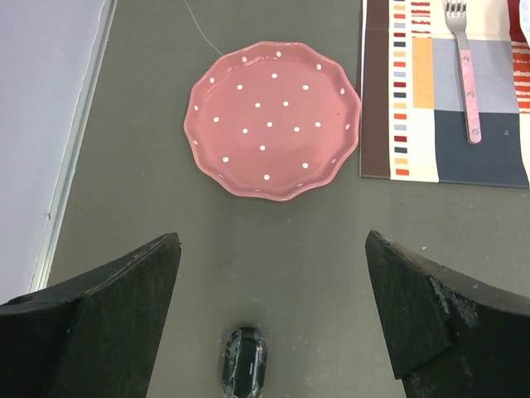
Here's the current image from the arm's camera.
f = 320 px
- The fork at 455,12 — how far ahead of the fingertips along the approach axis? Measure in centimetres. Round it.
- 35 centimetres in the pointing direction.
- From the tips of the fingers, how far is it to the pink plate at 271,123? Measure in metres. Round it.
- Around 0.25 metres to the pink plate at 271,123.
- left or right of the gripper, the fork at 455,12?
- right
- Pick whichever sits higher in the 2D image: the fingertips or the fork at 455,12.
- The fork at 455,12 is higher in the 2D image.
